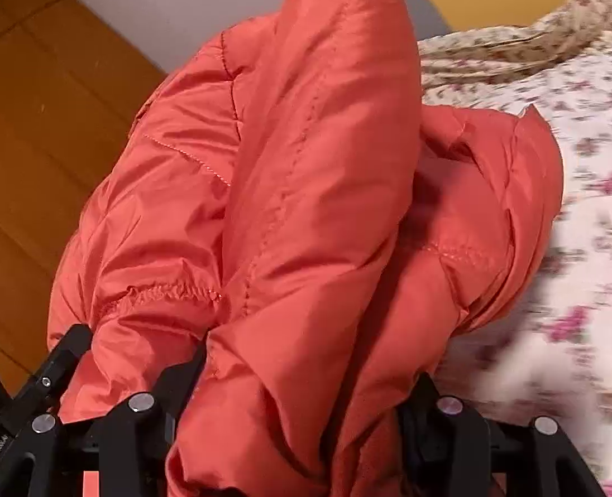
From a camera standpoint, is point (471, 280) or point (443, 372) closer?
point (471, 280)

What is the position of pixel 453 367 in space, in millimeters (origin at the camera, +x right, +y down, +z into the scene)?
(112, 90, 232)

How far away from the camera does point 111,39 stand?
1396 millimetres

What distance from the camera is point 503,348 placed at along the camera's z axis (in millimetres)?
212

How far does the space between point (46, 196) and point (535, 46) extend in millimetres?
1702

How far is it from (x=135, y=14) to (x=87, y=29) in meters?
0.313

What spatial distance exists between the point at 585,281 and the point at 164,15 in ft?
5.970

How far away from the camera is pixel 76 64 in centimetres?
125.6

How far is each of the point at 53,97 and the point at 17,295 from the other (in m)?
0.926

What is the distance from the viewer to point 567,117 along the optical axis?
34.5cm

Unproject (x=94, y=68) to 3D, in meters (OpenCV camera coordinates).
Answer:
(-1.060, -0.927, 1.322)

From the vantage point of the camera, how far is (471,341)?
0.236 meters

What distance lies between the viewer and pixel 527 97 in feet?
1.412

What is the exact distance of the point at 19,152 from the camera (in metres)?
1.040

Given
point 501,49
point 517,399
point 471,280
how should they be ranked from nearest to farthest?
point 471,280 < point 517,399 < point 501,49

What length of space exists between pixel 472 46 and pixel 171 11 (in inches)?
53.69

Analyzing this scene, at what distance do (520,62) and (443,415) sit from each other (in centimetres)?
86.4

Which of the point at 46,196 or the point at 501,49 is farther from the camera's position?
the point at 46,196

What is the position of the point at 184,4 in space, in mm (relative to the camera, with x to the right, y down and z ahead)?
(-540, -1123, 1205)

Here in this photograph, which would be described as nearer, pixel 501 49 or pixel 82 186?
pixel 501 49

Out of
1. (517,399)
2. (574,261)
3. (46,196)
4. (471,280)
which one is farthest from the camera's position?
(46,196)

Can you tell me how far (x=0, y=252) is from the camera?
930mm

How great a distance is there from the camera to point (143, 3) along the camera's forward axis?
4.049 ft
